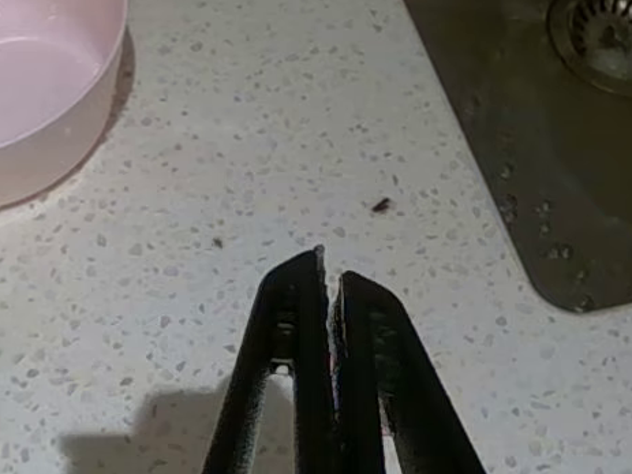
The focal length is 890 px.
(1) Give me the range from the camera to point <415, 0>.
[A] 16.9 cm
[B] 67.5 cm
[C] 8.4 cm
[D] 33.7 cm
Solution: B
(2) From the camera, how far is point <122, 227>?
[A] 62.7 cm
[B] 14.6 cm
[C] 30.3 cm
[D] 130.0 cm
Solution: C
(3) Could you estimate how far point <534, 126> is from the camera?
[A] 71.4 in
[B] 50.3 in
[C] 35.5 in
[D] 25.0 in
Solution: D
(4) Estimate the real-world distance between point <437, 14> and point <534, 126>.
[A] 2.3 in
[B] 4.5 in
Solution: B
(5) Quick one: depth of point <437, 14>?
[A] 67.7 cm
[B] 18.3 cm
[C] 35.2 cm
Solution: A
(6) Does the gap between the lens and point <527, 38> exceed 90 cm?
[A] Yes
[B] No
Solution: B
